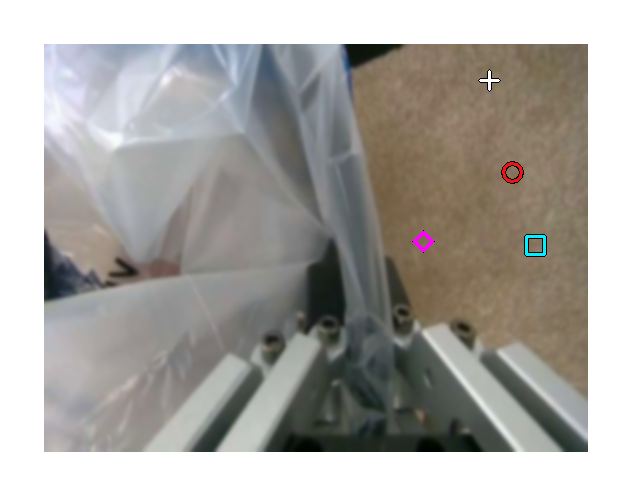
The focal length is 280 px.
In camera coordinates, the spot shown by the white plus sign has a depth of 0.329m.
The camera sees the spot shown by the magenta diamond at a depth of 0.336m.
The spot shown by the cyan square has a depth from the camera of 0.288m.
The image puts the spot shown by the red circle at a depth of 0.306m.
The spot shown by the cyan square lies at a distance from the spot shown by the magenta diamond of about 0.111m.
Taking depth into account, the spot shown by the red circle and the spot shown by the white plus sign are 0.091m apart.
